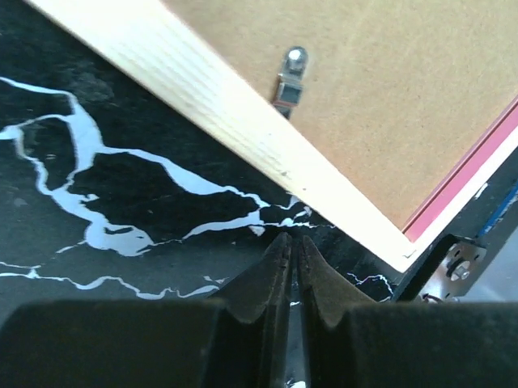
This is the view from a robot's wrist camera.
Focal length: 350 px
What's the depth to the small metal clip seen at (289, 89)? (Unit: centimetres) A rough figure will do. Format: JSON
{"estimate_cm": 10}
